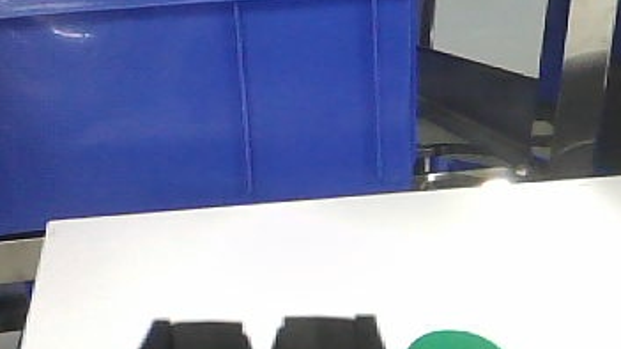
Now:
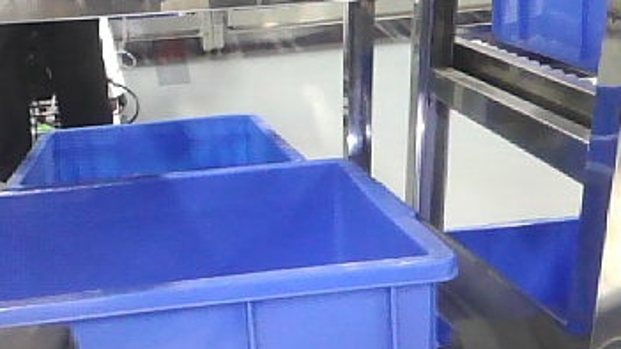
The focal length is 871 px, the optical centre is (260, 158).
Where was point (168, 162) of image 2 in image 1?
hidden
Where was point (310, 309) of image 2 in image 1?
[294, 14]
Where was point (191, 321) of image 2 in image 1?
[180, 21]
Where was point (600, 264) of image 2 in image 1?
out of view
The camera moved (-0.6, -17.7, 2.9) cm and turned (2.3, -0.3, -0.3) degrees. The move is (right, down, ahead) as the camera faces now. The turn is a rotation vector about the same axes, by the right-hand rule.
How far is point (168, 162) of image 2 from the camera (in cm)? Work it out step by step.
Match in image 1: hidden, so can't triangulate
Estimated depth ≈ 129.9 cm
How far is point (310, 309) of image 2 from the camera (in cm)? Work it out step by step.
Match in image 1: (294, 14)
Lens distortion: small
Corrected for the turn = (294, 14) rotated by (-2.3, 0.3, 0.3) degrees = (299, 50)
Parallax in y = 50 − 309 = -259 px
Pixels from centre = 50 − 158 = -108 px
Depth = (focal length × move down − pixels from centre × move ahead) / parallax = (871 × (-17.7) − (-108) × 2.9) / (-259) = (-15416.7 − (-313.2)) / (-259) = -15103.5 / (-259) = 58.3 cm
